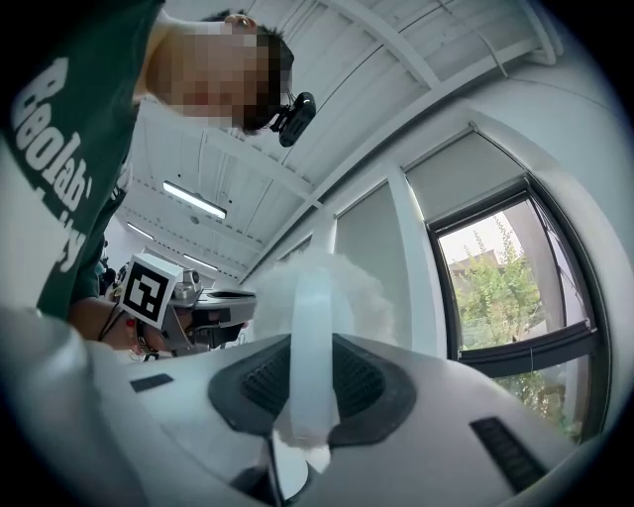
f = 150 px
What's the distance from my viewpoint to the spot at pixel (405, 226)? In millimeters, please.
Approx. 685 mm.

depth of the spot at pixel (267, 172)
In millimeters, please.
Approx. 1526 mm.

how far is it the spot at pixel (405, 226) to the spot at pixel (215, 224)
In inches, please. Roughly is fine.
Approx. 130 in.

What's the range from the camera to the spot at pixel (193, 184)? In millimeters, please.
Approx. 1892 mm.

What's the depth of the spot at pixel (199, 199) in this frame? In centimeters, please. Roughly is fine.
Approx. 181 cm.

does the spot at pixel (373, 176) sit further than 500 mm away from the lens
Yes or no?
Yes.

